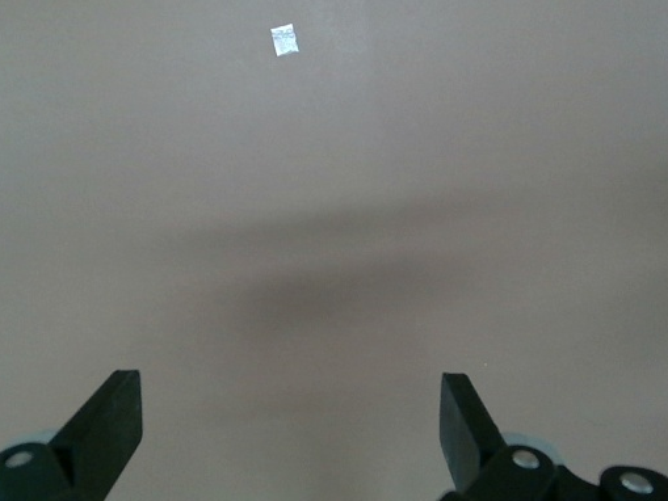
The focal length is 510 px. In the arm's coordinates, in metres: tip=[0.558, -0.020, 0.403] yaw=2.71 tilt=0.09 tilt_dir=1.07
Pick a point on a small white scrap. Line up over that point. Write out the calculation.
Small white scrap: pixel (285, 41)
Going straight down, the gripper lands at: (317, 181)
Error right in the picture ≈ -0.030 m
Error up in the picture ≈ 0.151 m
Picture right, in the arm's axes = (cos(yaw), sin(yaw)) = (cos(2.71), sin(2.71)) = (-0.908, 0.418)
Picture up, in the arm's axes = (-sin(yaw), cos(yaw)) = (-0.418, -0.908)
Move = error right × picture right + error up × picture up = -0.030 × (-0.908, 0.418) + 0.151 × (-0.418, -0.908) = (-0.036, -0.150) m
Goal = tip + move = (0.558, -0.020) + (-0.036, -0.150) = (0.522, -0.170) m
Length of the move = √((-0.036)² + (-0.150)²) = 0.154 m
Already lined up (within 0.02 m)? 0.154 ≥ 0.02, so no
